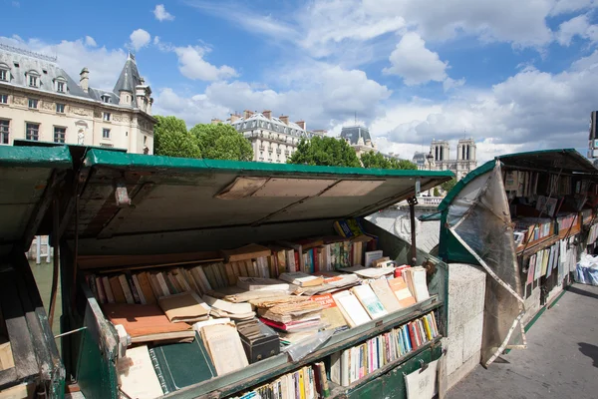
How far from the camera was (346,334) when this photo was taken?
321cm

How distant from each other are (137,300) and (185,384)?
0.95 metres

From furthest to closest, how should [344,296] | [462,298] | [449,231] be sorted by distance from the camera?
[449,231], [462,298], [344,296]

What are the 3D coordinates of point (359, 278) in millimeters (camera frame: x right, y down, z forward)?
(646, 849, 4016)

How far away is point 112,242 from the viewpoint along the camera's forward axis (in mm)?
3146

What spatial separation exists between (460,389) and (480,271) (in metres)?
1.60

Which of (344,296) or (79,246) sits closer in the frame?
(79,246)

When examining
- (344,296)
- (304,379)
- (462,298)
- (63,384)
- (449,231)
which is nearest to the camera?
(63,384)

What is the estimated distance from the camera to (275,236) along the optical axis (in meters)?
4.47

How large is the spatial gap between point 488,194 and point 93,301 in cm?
493

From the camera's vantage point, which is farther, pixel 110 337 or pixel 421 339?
pixel 421 339

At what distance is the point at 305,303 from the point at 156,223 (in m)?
1.41

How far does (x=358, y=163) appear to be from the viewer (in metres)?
44.6

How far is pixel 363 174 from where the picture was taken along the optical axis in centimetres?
327

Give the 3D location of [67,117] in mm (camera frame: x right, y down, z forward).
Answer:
(-23813, -8450, 38531)

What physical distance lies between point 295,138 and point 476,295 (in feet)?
247

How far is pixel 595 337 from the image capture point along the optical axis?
6.48m

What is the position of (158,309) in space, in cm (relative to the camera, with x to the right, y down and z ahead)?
(-107, 84, 287)

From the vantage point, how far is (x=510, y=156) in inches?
215

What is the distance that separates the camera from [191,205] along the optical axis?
2914 millimetres

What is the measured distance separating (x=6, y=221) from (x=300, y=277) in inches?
95.5

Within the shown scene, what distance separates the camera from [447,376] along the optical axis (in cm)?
458

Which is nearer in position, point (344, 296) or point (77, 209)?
point (77, 209)
